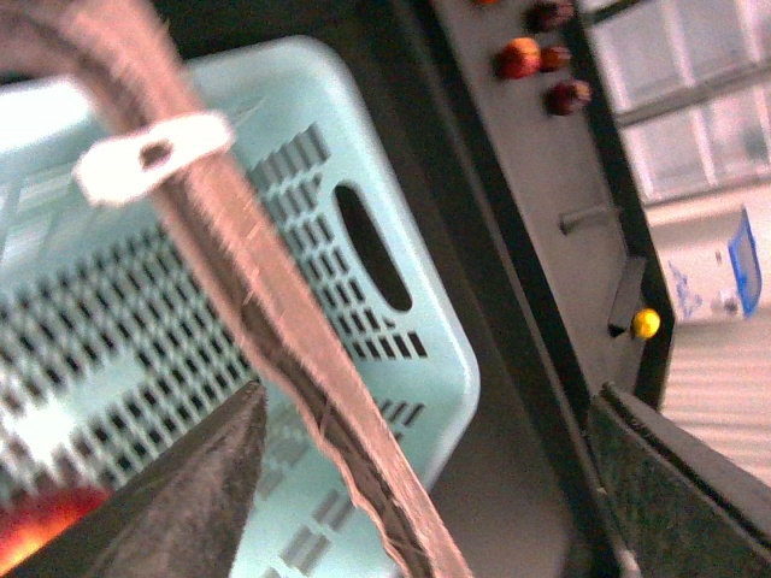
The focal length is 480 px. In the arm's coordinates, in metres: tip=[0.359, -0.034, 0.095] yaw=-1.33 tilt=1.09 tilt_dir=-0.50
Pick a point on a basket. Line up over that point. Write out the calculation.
Basket: pixel (398, 351)
Spot straight below the gripper: (351, 394)
Offset right in the image: about 0.247 m
Offset up in the image: about 0.032 m
Image right, in the arm's axes = (cos(yaw), sin(yaw)) = (cos(-1.33), sin(-1.33)) = (0.238, -0.971)
Image up, in the arm's axes = (-sin(yaw), cos(yaw)) = (0.971, 0.238)
Move = offset right * image right + offset up * image up = 0.247 * (0.238, -0.971) + 0.032 * (0.971, 0.238) = (0.090, -0.232) m
New position = tip + move = (0.359, -0.034) + (0.090, -0.232) = (0.449, -0.266) m
Distance to move = sqrt(0.090^2 + (-0.232)^2) = 0.249 m
Lined up already (within 0.02 m)? 0.249 >= 0.02, so no
